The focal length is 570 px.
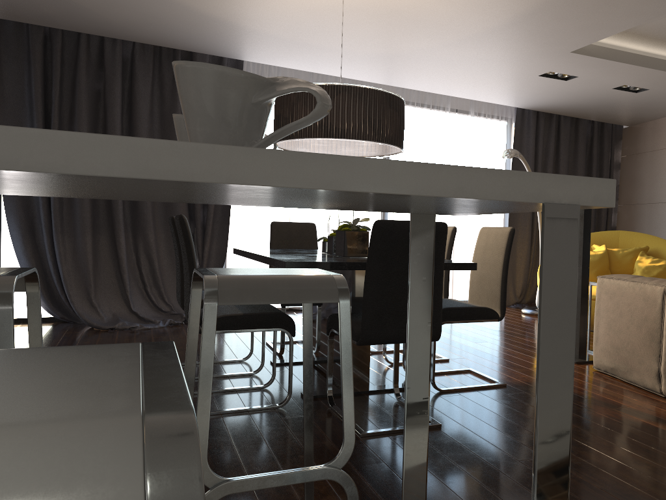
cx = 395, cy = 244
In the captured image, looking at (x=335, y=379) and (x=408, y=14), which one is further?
(x=408, y=14)

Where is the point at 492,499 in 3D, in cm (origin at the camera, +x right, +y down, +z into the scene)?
(33, 88, 198)

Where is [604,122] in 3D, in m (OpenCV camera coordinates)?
(2.86, -1.67, 7.83)

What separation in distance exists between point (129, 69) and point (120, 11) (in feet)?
3.50

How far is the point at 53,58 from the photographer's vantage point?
4.90 m

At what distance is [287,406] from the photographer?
9.64 ft

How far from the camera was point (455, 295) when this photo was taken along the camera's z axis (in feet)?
24.1

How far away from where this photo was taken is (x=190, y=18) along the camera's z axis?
440cm

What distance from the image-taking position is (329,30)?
15.0ft

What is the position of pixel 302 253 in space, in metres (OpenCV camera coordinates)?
(-0.58, 0.06, 3.54)

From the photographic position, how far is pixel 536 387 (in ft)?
2.58

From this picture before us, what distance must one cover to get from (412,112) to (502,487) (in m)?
5.42

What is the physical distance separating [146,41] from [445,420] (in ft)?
13.7

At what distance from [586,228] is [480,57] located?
1.92 metres

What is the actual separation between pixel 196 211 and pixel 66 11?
6.52 feet

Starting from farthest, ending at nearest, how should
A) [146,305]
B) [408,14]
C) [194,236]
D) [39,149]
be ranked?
[194,236] > [146,305] > [408,14] > [39,149]

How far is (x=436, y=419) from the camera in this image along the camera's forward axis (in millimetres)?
2806

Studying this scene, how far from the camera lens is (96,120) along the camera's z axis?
514 cm

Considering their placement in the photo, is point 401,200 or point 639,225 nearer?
point 401,200

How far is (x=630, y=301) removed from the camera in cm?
355

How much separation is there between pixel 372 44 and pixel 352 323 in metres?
3.04

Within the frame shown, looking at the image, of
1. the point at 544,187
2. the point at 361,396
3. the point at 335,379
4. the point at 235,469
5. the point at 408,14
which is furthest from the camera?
the point at 408,14

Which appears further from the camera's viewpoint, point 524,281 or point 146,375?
point 524,281
